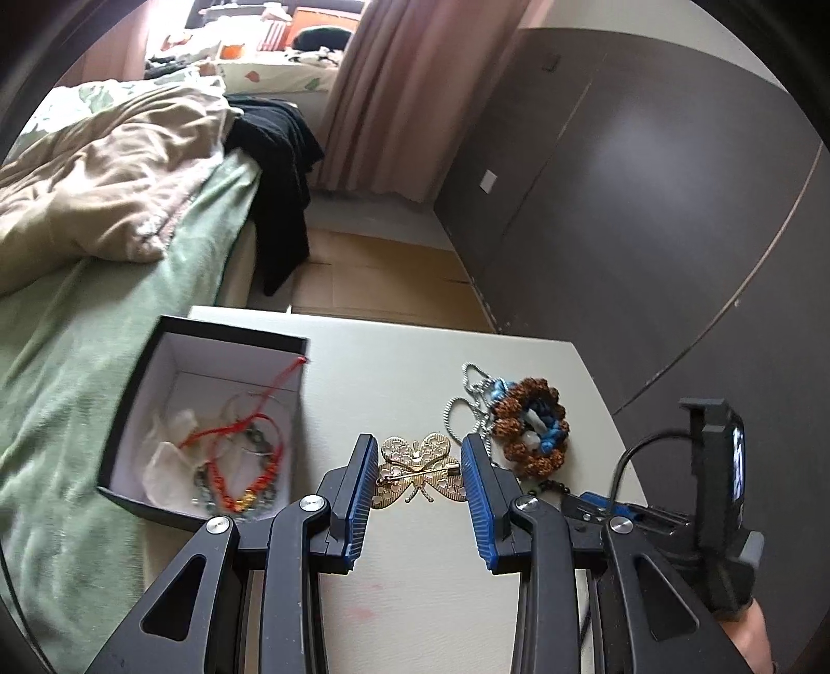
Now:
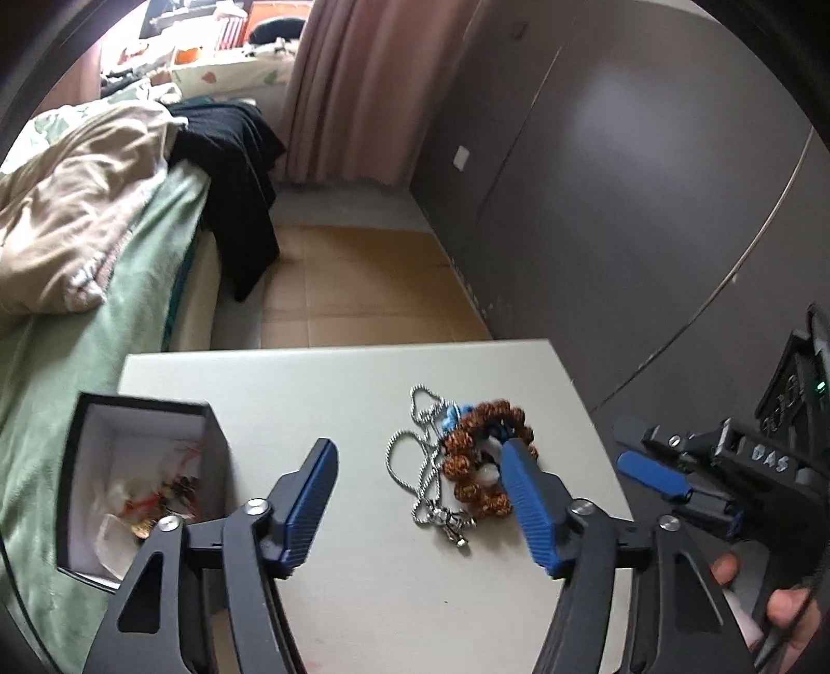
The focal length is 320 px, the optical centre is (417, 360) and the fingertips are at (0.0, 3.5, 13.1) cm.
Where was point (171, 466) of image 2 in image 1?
[247, 399]
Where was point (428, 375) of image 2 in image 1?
[476, 356]
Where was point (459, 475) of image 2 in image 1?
[511, 433]
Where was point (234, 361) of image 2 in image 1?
[303, 322]
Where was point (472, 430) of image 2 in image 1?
[520, 398]
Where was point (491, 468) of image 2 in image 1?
[533, 435]
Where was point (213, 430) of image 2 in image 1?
[297, 370]
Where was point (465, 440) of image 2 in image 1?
[516, 405]
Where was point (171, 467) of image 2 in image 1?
[247, 400]
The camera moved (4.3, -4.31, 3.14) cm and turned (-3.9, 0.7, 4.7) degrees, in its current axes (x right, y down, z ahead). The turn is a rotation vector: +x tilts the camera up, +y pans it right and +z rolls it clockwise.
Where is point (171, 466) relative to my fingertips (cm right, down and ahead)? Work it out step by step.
In image 1: (247, 399)
Lens distortion: too large to triangulate
Depth by eye ≈ 15.9 cm
Right of the camera ≈ -16.5 cm
Down from the camera ≈ 7.2 cm
From the fingertips = (right, down, depth) − fingertips = (-16.5, 7.2, 15.9) − (0.0, 3.5, 13.1) = (-16.5, 3.7, 2.8) cm
Between the fingers? no
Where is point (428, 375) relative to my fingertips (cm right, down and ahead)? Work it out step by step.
In image 1: (476, 356)
Lens distortion: small
With the camera's turn undone = (476, 356) rotated by (3.9, -0.7, -4.7) degrees = (471, 330)
Shift in y = 330 − 375 = -45 px
Pixels from centre = 330 − 360 = -30 px
Depth = (focal length × move down − pixels from centre × move ahead) ÷ shift = (320 × (-4.31) − (-30) × 3.14) ÷ (-45) = (-1379.2 − (-94.2)) ÷ (-45) = -1285 ÷ (-45) = 28.6 cm
Right of the camera = (x − centre x) × depth ÷ focal length = (428 − 417) × 28.6 ÷ 320 = 1.0 cm
Down from the camera = (y − centre y) × depth ÷ focal length = (375 − 360) × 28.6 ÷ 320 = 1.3 cm
From the fingertips = (right, down, depth) − fingertips = (1.0, 1.3, 28.6) − (0.0, 3.5, 13.1) = (1.0, -2.2, 15.5) cm
Between the fingers? no
